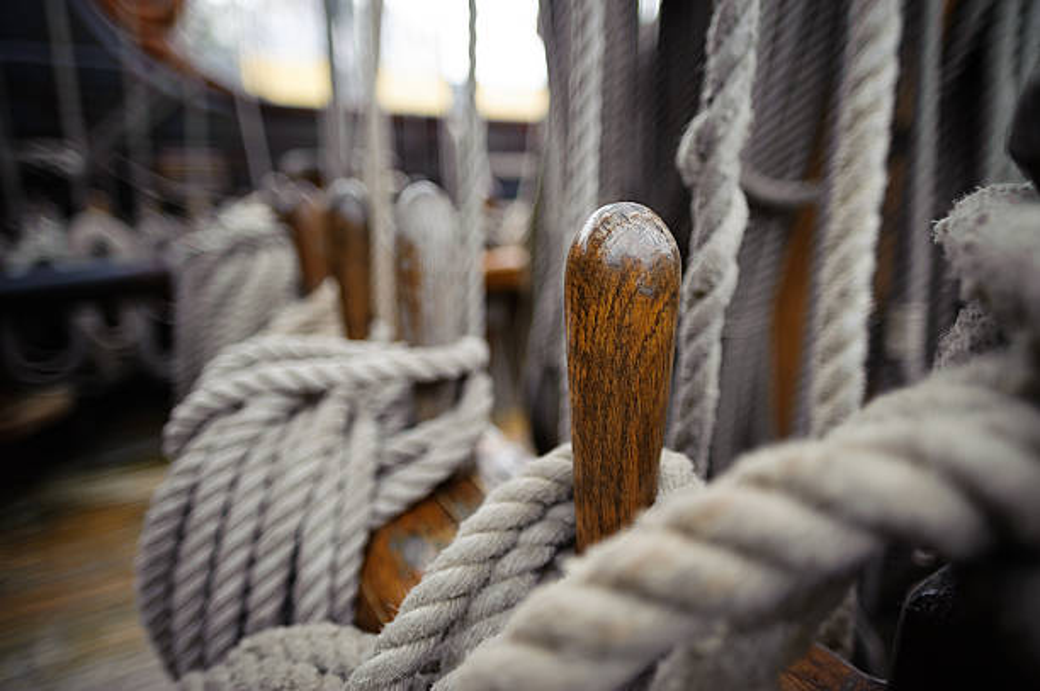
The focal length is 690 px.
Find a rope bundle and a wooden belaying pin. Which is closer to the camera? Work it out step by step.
Rope bundle: at (291, 483), depth: about 47.5 cm
Wooden belaying pin: at (619, 362), depth: about 28.9 cm
Compare the depths: 28.9 < 47.5
Answer: wooden belaying pin
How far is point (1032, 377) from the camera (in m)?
0.201
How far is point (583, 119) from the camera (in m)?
0.469
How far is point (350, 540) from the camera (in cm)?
46.5
